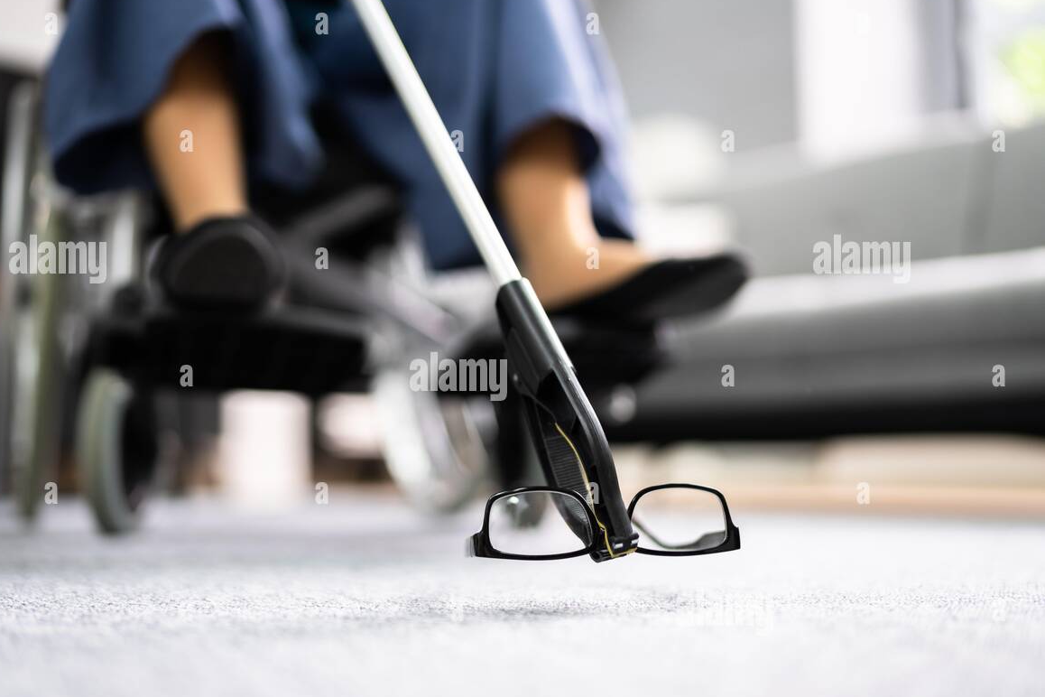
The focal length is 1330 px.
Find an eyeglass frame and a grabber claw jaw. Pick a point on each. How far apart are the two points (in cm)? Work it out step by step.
Eyeglass frame: at (493, 552), depth ≈ 67.0 cm
Grabber claw jaw: at (563, 417), depth ≈ 69.6 cm
Offset in the image plane ≈ 7.8 cm
Depth offset = 69.6 - 67.0 = 2.6 cm
Straight-line distance = √(offset in the image plane² + depth offset²) = √(7.8² + 2.6²) = 8.2 cm
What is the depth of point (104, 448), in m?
1.04
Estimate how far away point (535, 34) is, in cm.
95.3
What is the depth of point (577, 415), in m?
0.69
